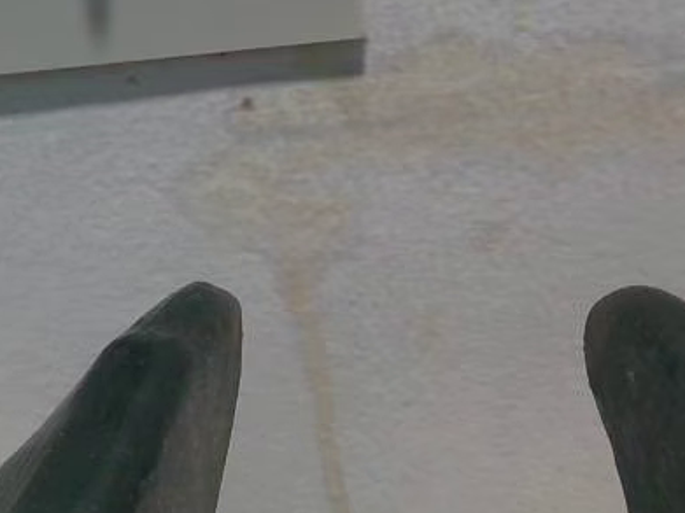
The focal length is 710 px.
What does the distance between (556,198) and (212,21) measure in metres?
0.102

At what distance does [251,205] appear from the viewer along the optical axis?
0.213 metres

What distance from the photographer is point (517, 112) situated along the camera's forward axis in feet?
0.612

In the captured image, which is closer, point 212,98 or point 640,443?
point 640,443

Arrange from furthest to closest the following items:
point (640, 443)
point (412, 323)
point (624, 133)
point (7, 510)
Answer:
point (412, 323)
point (624, 133)
point (640, 443)
point (7, 510)

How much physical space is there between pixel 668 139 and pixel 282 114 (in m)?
0.102

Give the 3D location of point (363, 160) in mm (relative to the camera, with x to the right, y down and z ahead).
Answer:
(6, -27, 200)

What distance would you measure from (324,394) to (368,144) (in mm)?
93

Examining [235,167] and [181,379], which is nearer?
[181,379]

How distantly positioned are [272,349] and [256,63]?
9.5cm

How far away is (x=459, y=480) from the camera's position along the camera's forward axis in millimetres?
256

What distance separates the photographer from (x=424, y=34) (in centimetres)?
18.0

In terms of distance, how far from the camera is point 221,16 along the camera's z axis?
0.184m

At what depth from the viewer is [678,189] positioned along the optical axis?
0.190 meters

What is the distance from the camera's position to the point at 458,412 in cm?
24.0

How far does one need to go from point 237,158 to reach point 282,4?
46 millimetres

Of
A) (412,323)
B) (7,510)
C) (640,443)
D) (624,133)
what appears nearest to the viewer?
(7,510)

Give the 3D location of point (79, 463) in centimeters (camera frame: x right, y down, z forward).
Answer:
(-2.3, 1.8, 6.2)

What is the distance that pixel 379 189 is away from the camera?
203mm

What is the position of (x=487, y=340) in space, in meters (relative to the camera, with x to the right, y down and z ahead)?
(0.046, 0.026, 0.223)

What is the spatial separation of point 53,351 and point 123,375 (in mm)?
200

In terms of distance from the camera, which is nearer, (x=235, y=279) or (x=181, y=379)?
(x=181, y=379)

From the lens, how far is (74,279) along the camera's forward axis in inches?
9.30
